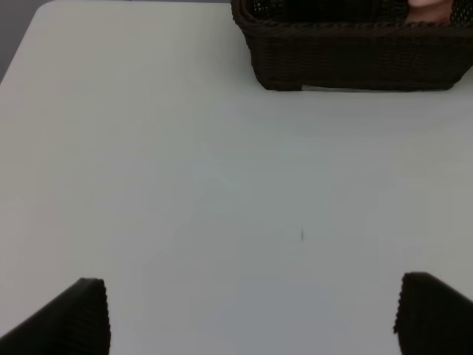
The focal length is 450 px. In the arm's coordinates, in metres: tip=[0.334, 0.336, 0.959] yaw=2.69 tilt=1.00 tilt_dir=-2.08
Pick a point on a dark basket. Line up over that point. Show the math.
Dark basket: at (355, 55)
Where the gripper would land: below the image
Offset right in the image ≈ 0.137 m
Offset up in the image ≈ 0.328 m
Image right, in the arm's axes = (cos(yaw), sin(yaw)) = (cos(2.69), sin(2.69)) = (-0.900, 0.436)
Image up, in the arm's axes = (-sin(yaw), cos(yaw)) = (-0.436, -0.900)
Move = offset right × image right + offset up × image up = 0.137 × (-0.900, 0.436) + 0.328 × (-0.436, -0.900) = (-0.266, -0.235) m
Target = tip + move = (0.334, 0.336) + (-0.266, -0.235) = (0.068, 0.101) m
Length of the move = √((-0.266)² + (-0.235)²) = 0.355 m
Already lined up (within 0.02 m)? 0.355 ≥ 0.02, so no
